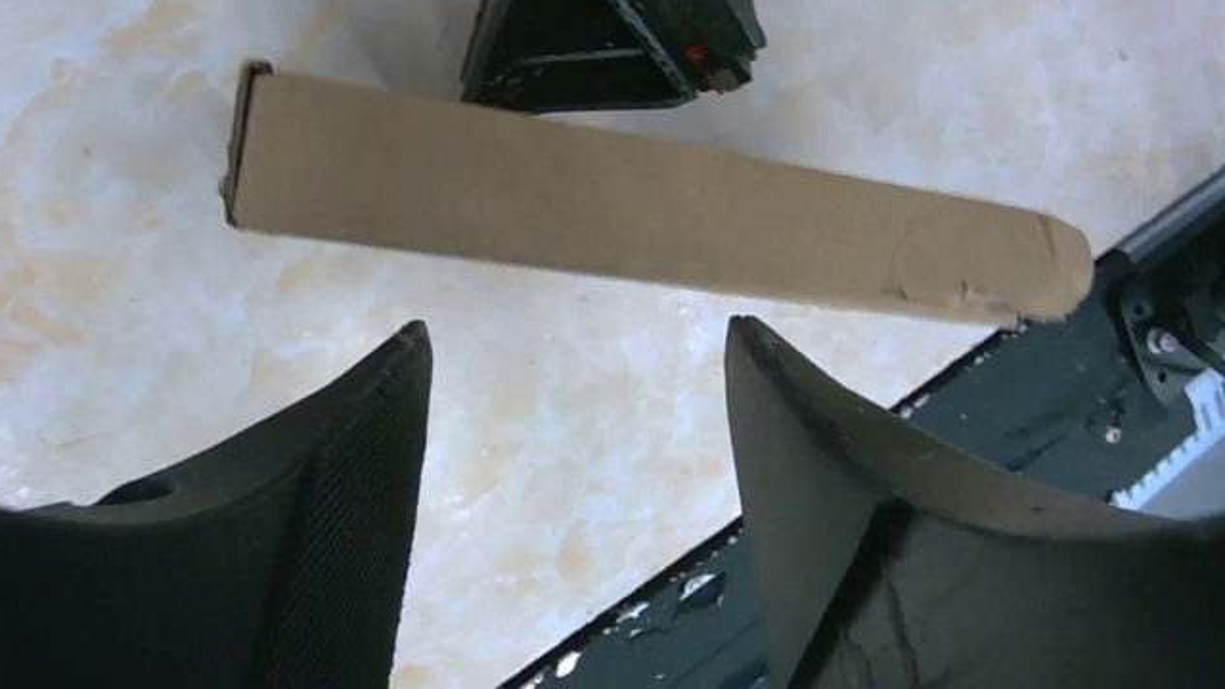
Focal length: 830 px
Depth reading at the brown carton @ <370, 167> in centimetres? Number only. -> 15.6
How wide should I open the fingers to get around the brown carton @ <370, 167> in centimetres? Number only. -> 3.0
